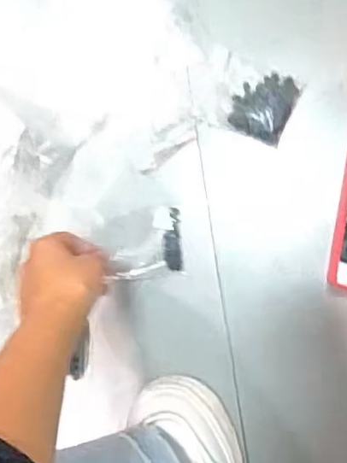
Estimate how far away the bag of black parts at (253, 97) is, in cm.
49.4
